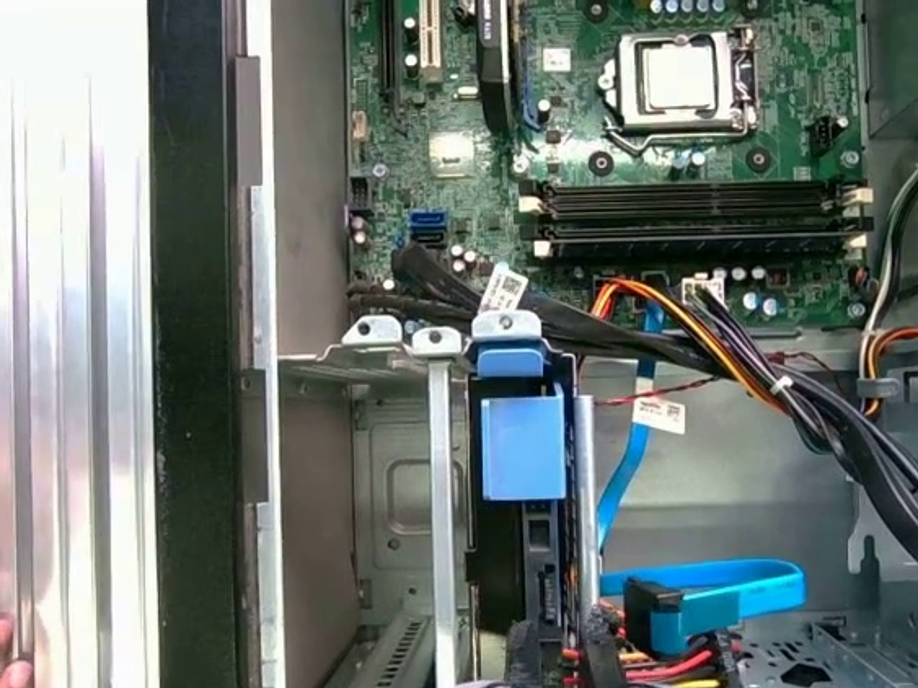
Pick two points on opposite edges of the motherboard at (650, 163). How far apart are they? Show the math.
True size ≈ 24.2 cm
Edges: (349, 163), (861, 163)
Size in pixels = 861 - 349 = 512 px
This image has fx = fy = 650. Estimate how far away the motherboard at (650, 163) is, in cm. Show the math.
Depth = focal length * true size / size in pixels = 650 * 24.2 / 512 = 30.7 cm
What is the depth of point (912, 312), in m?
0.311
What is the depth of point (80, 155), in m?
0.325
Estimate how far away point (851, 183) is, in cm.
29.5
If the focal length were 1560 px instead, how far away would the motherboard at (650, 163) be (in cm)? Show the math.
Depth = focal length * true size / size in pixels = 1560 * 24.2 / 512 = 73.7 cm
